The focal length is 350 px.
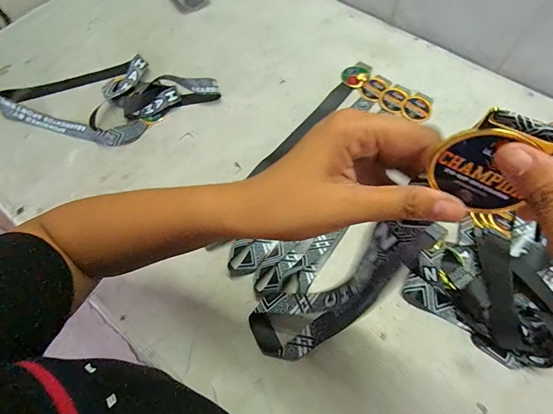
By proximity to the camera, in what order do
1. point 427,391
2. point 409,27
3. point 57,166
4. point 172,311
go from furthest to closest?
point 409,27 → point 57,166 → point 172,311 → point 427,391

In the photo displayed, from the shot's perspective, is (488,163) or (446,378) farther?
(446,378)

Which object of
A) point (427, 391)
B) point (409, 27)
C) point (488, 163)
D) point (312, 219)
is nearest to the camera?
point (488, 163)

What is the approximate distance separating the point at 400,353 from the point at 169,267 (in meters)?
0.315

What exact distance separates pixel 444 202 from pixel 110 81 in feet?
2.073

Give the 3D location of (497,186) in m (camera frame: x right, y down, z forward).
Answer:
(0.106, -0.010, 0.171)

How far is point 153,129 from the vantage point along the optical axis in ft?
1.874

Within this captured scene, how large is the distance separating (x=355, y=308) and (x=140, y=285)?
28.5cm

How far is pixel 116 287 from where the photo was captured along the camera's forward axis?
0.466 metres

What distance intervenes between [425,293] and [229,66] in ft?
1.607

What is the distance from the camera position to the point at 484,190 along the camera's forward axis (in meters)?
0.174

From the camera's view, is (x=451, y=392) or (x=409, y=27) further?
(x=409, y=27)

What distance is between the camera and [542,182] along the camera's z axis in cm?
14.5

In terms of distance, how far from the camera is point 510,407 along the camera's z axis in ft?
1.311

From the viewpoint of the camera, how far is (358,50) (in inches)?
24.68

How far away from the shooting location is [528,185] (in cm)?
14.9

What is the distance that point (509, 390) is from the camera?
0.408 m

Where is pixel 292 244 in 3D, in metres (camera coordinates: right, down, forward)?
(0.021, 0.051, 0.476)

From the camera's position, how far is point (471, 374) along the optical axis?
41.5cm

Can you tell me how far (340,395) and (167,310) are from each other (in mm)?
237

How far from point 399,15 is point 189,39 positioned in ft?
1.305

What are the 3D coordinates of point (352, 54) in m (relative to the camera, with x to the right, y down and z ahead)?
(0.136, -0.272, 0.623)

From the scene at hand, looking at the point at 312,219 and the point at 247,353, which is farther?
the point at 247,353
